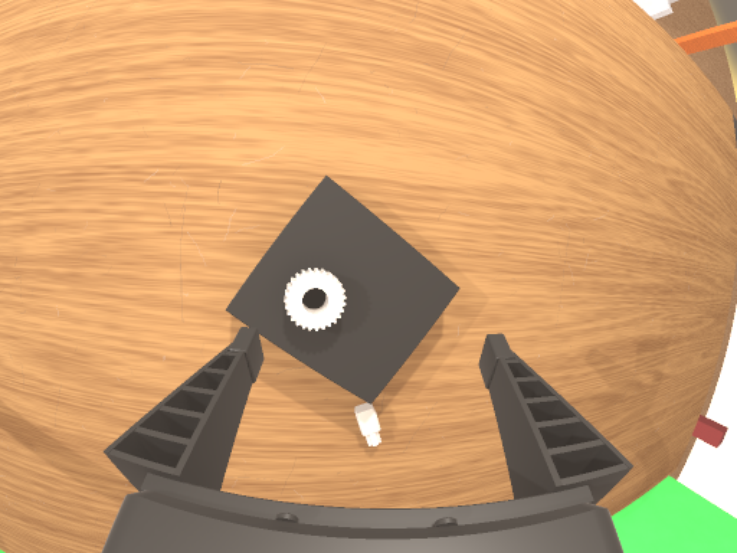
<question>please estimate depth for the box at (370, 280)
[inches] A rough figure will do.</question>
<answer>9 in</answer>
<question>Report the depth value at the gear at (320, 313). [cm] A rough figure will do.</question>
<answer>21 cm</answer>
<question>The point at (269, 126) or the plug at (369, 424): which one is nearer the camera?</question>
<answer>the point at (269, 126)</answer>
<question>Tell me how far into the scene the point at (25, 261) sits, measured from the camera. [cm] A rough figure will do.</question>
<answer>18 cm</answer>
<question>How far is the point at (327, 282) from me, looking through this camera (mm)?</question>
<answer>210 mm</answer>
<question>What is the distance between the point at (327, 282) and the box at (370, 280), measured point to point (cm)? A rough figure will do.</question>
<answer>3 cm</answer>
